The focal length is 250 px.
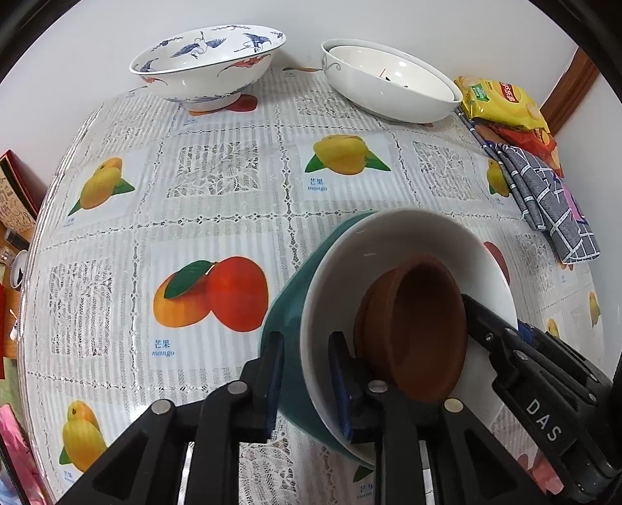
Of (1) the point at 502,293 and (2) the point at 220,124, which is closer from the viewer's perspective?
(1) the point at 502,293

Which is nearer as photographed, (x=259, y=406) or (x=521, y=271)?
(x=259, y=406)

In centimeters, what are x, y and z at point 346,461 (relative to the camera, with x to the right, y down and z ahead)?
(2.5, 13.4, 12.0)

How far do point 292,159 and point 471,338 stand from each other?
196 mm

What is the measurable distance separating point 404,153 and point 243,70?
0.610ft

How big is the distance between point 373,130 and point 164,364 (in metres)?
0.299

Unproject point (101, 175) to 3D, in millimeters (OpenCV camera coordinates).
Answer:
(-217, -88, 187)

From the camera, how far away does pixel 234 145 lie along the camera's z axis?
0.220 m

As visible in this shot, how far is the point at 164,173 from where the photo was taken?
19.5 cm

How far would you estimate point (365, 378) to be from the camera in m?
0.077

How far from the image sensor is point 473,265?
12.2cm

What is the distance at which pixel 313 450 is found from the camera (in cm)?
12.2

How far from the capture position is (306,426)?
95mm

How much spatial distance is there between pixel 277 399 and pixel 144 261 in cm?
14.7

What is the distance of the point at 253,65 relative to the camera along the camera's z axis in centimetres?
19.3

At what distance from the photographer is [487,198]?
0.824 feet

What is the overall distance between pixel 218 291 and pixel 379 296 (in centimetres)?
11.1

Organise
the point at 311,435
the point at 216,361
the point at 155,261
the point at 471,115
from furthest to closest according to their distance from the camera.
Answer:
the point at 471,115 → the point at 155,261 → the point at 216,361 → the point at 311,435

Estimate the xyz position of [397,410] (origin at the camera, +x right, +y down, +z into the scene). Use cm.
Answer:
(2.6, 4.6, 6.1)

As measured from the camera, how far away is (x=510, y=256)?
8.63 inches

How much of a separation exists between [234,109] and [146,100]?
0.152m

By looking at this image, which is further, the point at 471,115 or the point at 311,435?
the point at 471,115

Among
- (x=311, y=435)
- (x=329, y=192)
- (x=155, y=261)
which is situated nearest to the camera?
(x=311, y=435)
